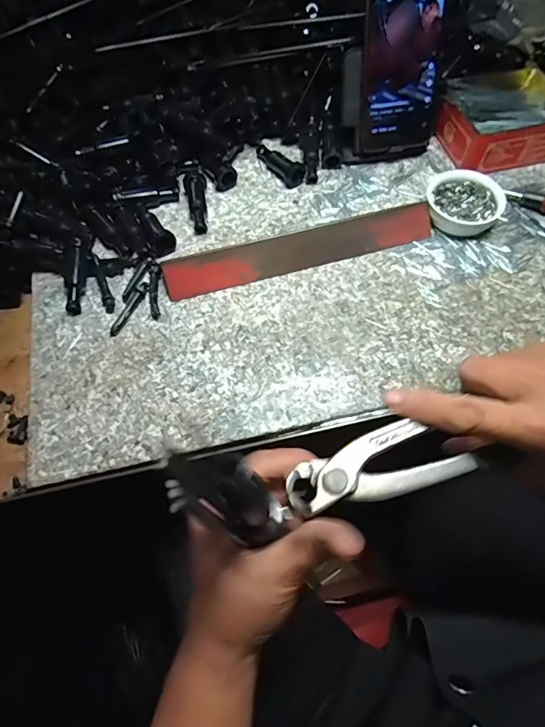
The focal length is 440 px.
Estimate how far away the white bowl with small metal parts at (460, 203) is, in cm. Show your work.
Edges: (426, 200), (507, 200)
Physical size ≈ 8.0 cm
Size in pixels = 507 - 426 = 81 px
Distance from the camera = focal length · physical size / size in pixels = 440 · 8.0 / 81 = 43.5 cm
